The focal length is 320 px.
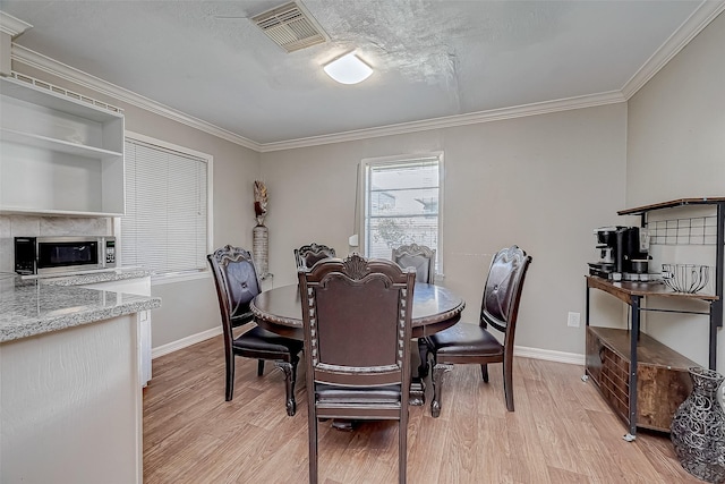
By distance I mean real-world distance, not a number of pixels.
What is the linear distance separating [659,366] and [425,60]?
7.94ft

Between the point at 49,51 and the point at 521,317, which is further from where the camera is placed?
the point at 521,317

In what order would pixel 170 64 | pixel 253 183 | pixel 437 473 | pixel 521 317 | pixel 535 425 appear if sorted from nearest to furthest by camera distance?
pixel 437 473 → pixel 535 425 → pixel 170 64 → pixel 521 317 → pixel 253 183

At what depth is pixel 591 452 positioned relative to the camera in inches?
69.5

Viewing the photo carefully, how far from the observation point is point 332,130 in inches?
153

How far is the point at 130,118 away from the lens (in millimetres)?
2951

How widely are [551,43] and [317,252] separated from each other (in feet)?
8.46

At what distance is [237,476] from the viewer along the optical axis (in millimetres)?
1598

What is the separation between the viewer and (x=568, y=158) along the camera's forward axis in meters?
3.04

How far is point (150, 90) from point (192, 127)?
2.36 ft

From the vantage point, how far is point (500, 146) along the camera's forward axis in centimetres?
329

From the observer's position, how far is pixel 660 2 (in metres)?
1.76

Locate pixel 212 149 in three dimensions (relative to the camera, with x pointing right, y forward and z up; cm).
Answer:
(-176, 378, 109)

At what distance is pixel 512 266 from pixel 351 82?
178 cm

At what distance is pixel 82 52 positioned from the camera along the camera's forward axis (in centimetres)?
224

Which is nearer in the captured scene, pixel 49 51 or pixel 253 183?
pixel 49 51

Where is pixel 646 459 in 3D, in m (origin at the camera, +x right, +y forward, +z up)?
(1.50, 1.71, -1.15)

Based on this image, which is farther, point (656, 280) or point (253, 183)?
point (253, 183)

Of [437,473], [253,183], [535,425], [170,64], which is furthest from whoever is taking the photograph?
[253,183]

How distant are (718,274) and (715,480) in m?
1.00

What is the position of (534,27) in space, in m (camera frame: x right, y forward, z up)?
(1.05, 1.97, 1.30)

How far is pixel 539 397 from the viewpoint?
238cm

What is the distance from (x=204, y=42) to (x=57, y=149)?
54.5 inches
